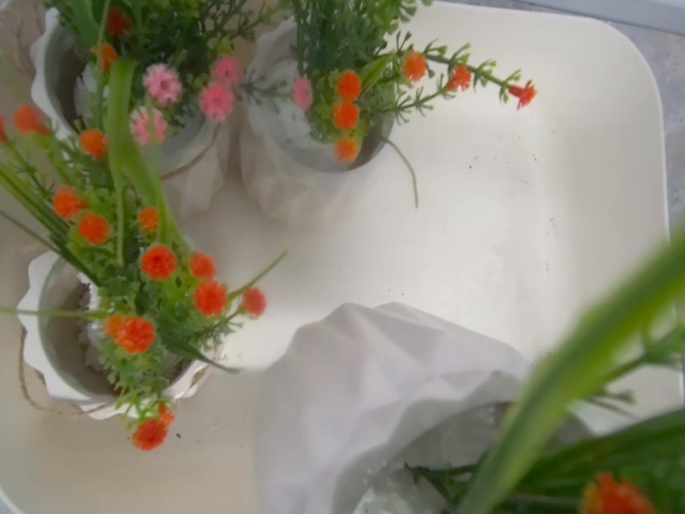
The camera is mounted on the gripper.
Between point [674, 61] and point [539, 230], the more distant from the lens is point [674, 61].
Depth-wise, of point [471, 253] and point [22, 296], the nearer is point [22, 296].
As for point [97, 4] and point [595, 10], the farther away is point [595, 10].
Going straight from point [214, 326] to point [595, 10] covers 41.7 centimetres.
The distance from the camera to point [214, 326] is 13.2 centimetres.
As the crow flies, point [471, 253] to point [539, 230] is 6.1 centimetres.
